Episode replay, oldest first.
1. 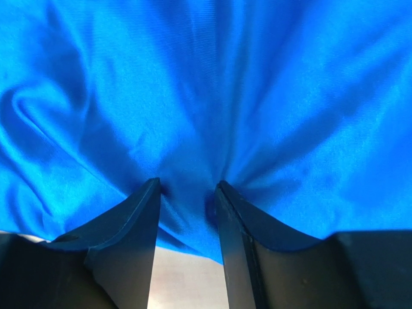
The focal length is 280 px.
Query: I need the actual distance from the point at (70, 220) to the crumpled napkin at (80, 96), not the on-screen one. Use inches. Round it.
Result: They're about 3 in apart.
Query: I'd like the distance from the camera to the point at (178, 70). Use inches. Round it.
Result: It's roughly 5 in from the lens.
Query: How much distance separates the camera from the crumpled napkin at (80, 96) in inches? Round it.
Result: Estimated at 6 in.
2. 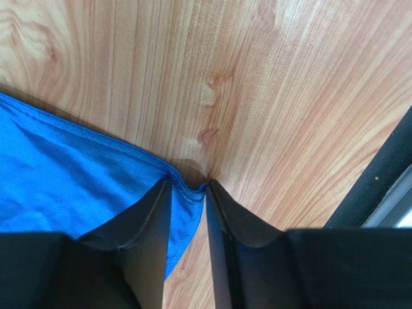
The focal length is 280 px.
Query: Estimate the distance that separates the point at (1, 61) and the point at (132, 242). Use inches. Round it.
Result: 4 in or so.
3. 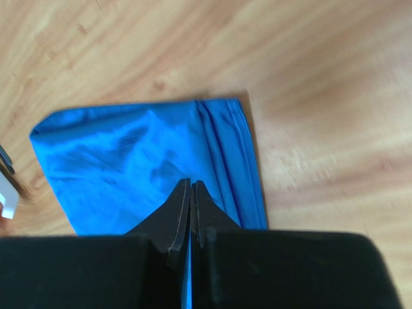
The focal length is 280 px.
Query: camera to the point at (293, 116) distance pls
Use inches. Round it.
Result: Maybe 7 in.
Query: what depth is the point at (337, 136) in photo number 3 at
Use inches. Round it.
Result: 7 in.
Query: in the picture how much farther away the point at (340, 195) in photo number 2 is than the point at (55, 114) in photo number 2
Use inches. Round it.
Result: The point at (340, 195) in photo number 2 sits 1 in further back.
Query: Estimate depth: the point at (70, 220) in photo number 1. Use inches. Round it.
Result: Approximately 6 in.
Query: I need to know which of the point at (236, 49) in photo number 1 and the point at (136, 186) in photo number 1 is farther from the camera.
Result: Probably the point at (136, 186) in photo number 1.
